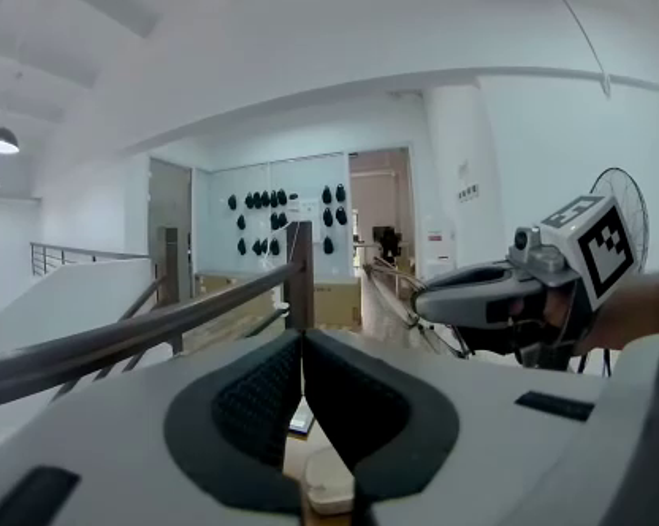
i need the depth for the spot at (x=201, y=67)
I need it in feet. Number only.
4.7

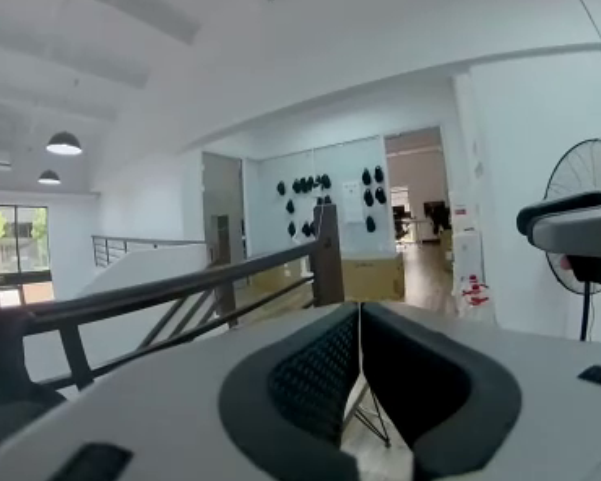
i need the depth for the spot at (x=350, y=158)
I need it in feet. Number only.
11.9

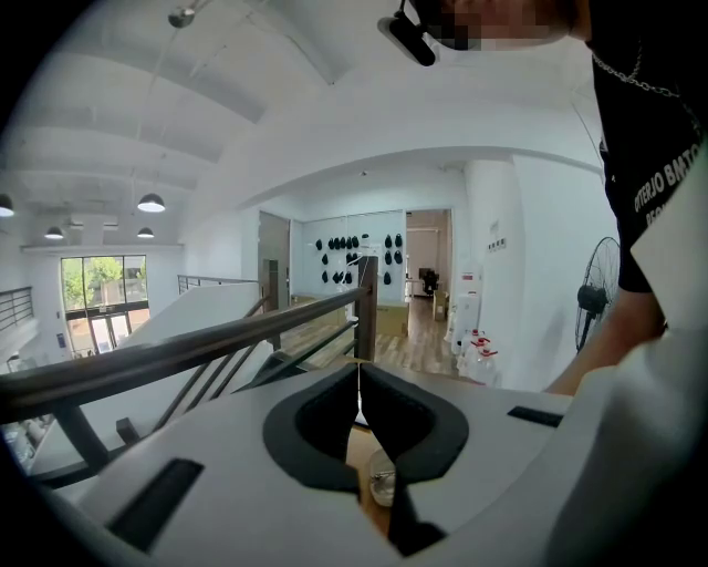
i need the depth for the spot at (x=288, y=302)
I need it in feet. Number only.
12.3

